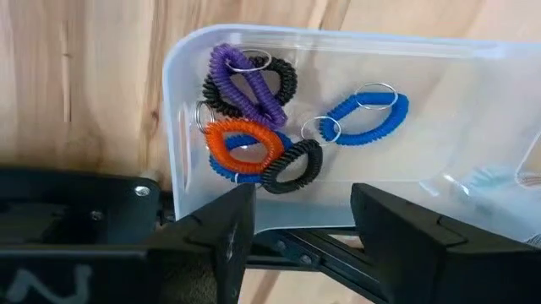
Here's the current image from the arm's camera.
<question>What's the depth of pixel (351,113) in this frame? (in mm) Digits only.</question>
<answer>203</answer>
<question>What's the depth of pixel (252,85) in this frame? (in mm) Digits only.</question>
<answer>157</answer>
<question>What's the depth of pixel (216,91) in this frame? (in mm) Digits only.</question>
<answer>165</answer>
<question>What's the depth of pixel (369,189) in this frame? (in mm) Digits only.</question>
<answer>93</answer>
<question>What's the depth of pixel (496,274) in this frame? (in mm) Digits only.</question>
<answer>43</answer>
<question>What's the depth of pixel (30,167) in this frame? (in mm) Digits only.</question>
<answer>187</answer>
